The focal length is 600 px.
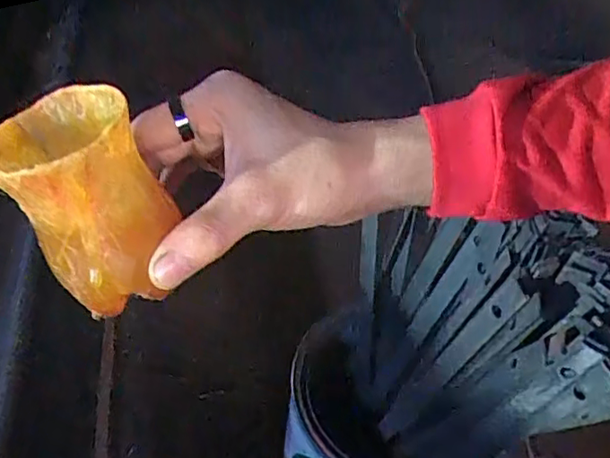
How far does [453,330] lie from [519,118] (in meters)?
0.165

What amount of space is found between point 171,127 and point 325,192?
7.6cm

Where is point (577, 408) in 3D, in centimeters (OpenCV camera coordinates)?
(14.3, 9.4, 32.1)

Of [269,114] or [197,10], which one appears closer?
[269,114]

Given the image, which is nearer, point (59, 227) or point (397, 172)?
point (59, 227)

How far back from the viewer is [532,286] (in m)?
0.337

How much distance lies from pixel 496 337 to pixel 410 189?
113mm

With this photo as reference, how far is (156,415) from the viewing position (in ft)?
2.093

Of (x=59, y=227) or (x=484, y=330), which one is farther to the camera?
(x=484, y=330)

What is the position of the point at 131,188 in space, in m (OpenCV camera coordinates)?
(-0.069, -0.016, 0.235)

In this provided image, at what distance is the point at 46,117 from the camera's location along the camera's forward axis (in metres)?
0.244

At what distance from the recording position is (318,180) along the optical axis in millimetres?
262

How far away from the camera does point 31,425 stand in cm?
59.4

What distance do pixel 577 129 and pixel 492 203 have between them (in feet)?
0.171

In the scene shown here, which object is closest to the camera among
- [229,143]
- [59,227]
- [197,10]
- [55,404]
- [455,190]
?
[59,227]

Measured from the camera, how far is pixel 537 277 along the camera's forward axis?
33.9 cm

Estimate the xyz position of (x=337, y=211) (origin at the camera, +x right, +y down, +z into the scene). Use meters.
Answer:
(0.015, -0.008, 0.275)

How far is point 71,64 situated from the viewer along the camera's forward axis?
471mm

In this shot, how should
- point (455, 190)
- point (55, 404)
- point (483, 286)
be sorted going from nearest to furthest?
point (455, 190) < point (483, 286) < point (55, 404)

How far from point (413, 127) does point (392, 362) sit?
0.754 ft

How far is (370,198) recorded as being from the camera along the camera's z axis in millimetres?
283

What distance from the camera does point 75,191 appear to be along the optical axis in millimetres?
213

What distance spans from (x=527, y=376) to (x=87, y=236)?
244 millimetres
